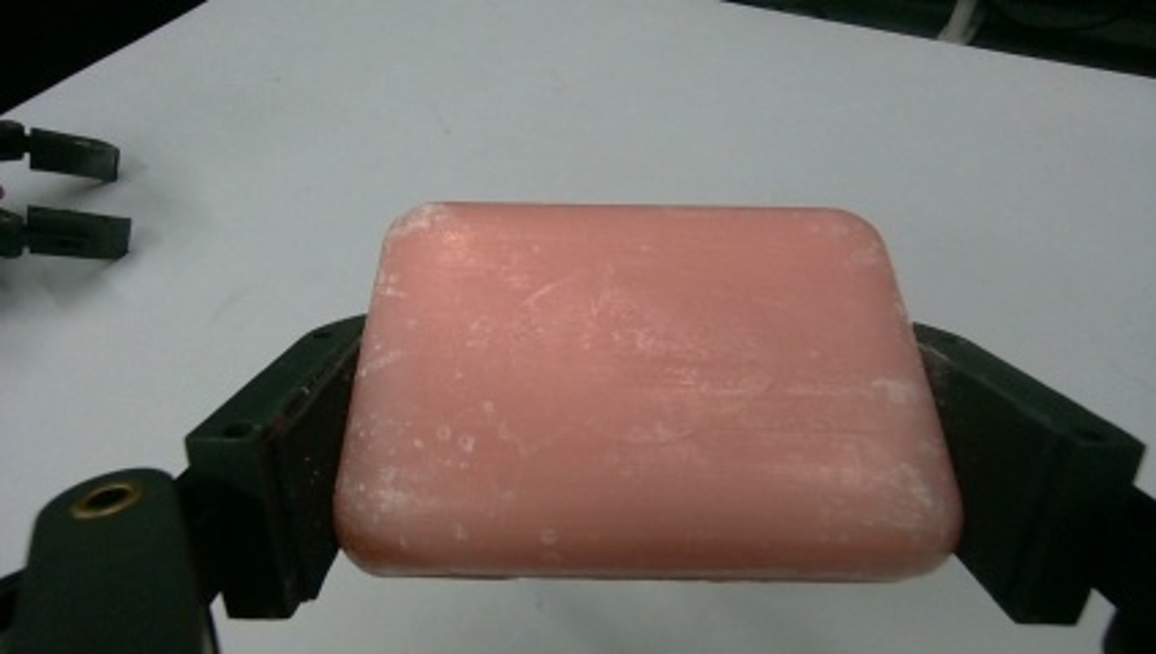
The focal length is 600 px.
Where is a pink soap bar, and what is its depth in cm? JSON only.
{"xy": [644, 410], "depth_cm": 7.1}
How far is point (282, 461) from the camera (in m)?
0.066
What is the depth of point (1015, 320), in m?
0.219
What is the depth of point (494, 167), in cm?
31.5
